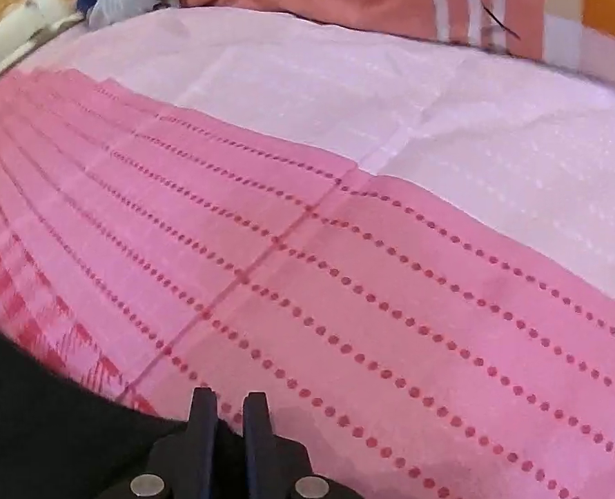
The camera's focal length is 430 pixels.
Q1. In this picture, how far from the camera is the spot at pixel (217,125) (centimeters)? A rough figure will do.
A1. Roughly 23 centimeters.

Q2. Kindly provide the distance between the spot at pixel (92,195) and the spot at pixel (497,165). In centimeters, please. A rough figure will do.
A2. Somewhere around 21 centimeters.

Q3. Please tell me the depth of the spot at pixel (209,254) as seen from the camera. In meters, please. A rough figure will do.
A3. The camera is 0.17 meters from the spot at pixel (209,254).

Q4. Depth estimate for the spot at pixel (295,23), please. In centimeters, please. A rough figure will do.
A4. That's 30 centimeters.

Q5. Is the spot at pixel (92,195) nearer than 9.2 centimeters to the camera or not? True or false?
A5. False

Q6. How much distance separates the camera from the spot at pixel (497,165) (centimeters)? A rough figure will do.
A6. Around 18 centimeters.

